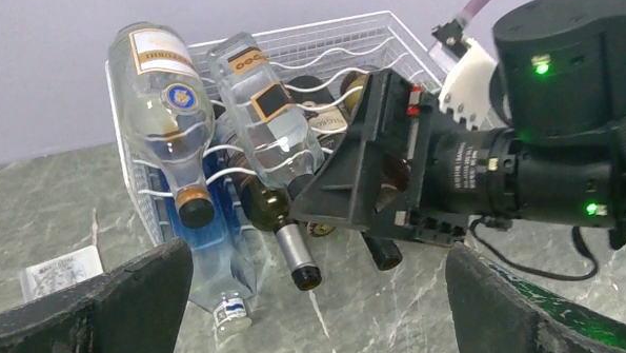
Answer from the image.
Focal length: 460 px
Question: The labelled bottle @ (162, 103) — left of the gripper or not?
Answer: yes

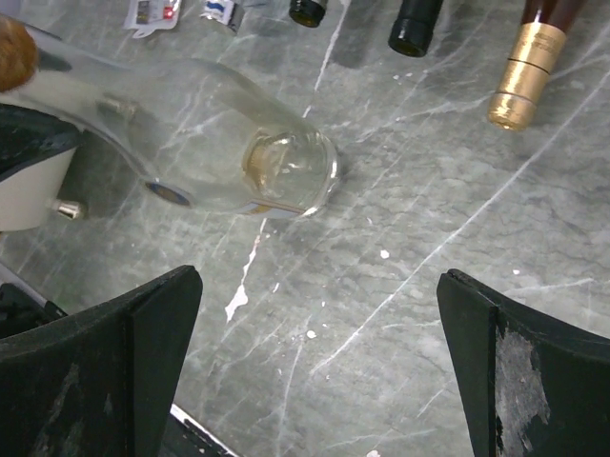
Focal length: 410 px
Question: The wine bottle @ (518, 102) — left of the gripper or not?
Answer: no

